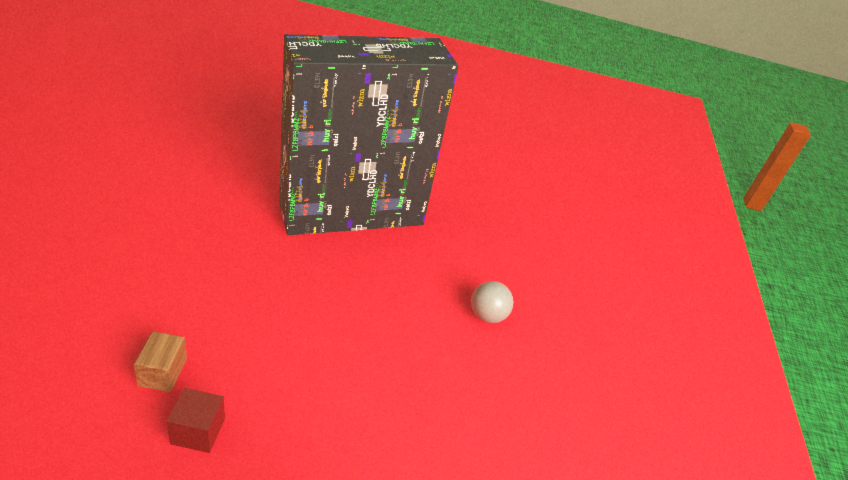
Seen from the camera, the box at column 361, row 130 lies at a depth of 0.65 m.
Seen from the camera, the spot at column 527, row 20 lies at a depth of 3.47 m.
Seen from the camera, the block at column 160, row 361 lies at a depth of 0.53 m.
